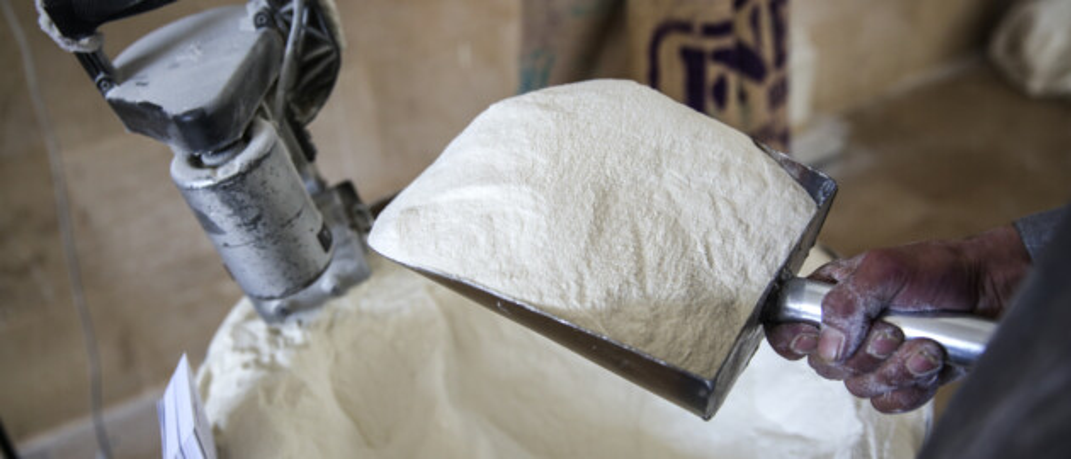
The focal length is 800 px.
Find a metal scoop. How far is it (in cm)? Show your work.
Pixel: (743, 347)
Endpoints: (407, 266), (988, 322)
Size in the image = √((988 - 407)² + (322 - 266)²) = 584 px
True size ≈ 35.0 cm
Depth = focal length × true size / size in the image = 800 × 35.0 / 584 = 47.9 cm
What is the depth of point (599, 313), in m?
0.481
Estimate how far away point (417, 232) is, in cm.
51.6
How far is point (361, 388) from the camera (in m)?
0.624
